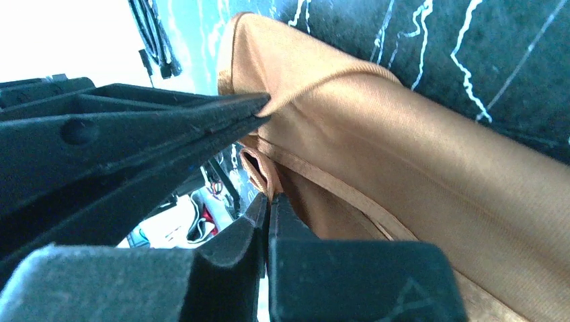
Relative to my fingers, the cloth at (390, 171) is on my right.
